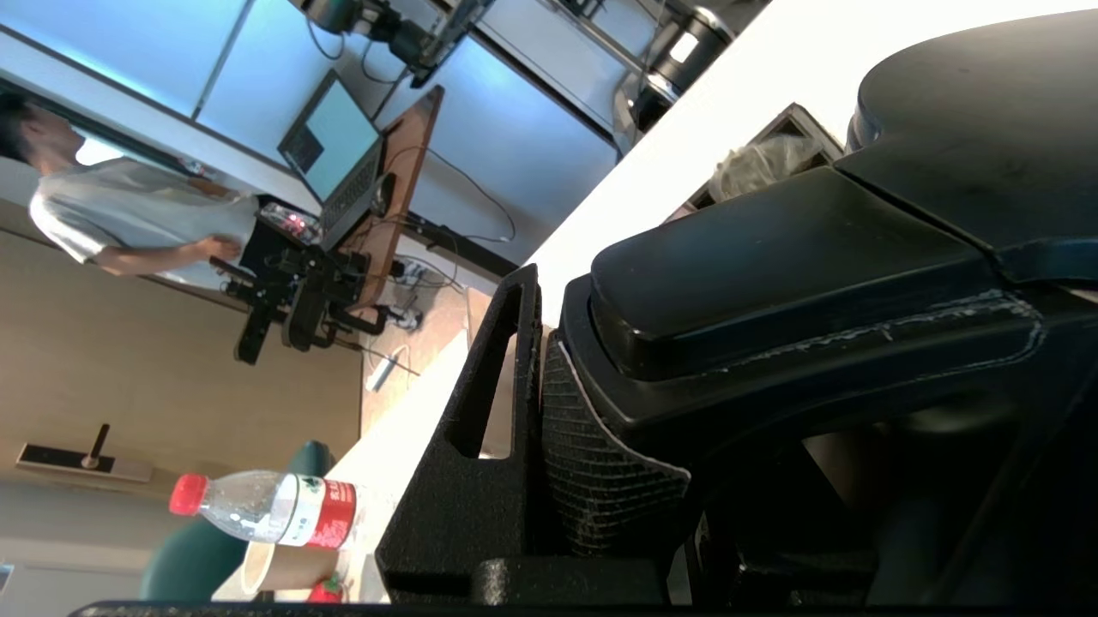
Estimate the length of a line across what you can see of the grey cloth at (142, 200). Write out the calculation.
Real span ~ 25.5 cm
Edges: (138, 162), (148, 247)
Span in the image = sqrt((148 - 138)**2 + (247 - 162)**2) = 86 px
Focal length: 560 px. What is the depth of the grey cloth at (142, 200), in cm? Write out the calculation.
Distance from the camera = focal length * real span / span in the image = 560 * 25.5 / 86 = 166.0 cm
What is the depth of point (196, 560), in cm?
150.5
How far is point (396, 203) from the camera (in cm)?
115.6
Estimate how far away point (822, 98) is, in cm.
38.9
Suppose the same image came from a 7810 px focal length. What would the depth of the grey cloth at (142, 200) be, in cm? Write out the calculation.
Distance from the camera = focal length * real span / span in the image = 7810 * 25.5 / 86 = 2315.8 cm
